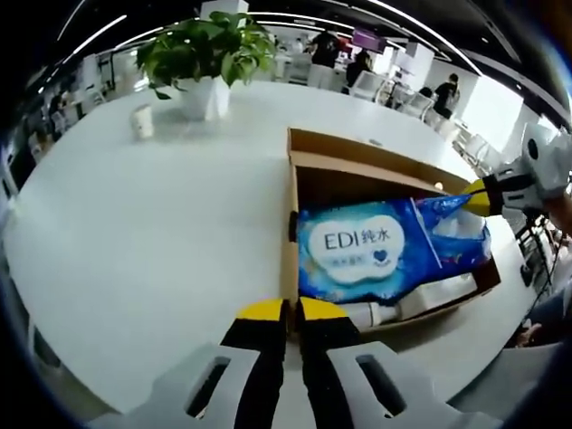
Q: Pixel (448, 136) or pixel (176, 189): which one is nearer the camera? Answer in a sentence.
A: Pixel (176, 189) is closest.
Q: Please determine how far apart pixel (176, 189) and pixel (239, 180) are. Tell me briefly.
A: ~4.2 inches
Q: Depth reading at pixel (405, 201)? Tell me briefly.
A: Somewhere near 8.3 inches.
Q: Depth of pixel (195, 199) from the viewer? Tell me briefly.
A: Depth: 10.3 inches.
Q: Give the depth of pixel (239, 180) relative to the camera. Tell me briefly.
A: About 11.7 inches.
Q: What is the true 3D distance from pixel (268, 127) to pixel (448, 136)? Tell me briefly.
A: Close to 171.2 inches.
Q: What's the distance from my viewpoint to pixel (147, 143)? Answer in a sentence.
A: It's roughly 13.9 inches from the lens.
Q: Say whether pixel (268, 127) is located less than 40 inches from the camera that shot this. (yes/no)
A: Yes.
